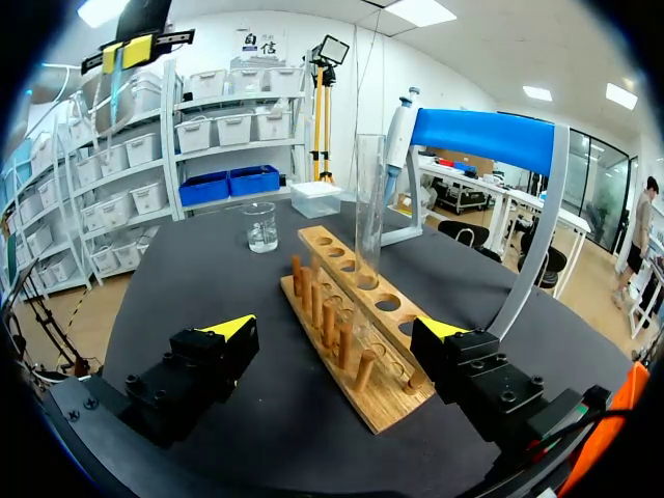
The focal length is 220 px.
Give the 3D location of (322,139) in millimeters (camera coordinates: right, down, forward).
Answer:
(-153, -1100, 2162)

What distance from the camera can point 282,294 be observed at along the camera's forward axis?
302 mm

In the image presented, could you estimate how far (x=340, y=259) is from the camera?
22.7 centimetres

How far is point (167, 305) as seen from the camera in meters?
0.250

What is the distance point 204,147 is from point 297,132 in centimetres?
96.5

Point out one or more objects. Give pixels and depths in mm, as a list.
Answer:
- test tube (368, 208): 154 mm
- rack (358, 343): 209 mm

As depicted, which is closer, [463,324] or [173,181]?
[463,324]

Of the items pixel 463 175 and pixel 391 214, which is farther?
pixel 463 175

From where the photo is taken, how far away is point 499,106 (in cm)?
369.2

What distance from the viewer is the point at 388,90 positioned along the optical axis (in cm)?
238.0

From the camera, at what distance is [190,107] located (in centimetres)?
115.4

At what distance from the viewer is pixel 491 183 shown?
1.421 meters

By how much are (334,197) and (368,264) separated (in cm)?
41.9

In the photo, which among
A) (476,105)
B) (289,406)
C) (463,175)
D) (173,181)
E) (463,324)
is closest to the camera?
(289,406)

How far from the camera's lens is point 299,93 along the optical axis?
1.498 metres

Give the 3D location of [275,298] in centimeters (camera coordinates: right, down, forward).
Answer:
(-8.5, 7.8, 29.2)

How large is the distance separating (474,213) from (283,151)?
3001 mm

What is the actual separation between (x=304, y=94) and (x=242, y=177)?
0.864 m
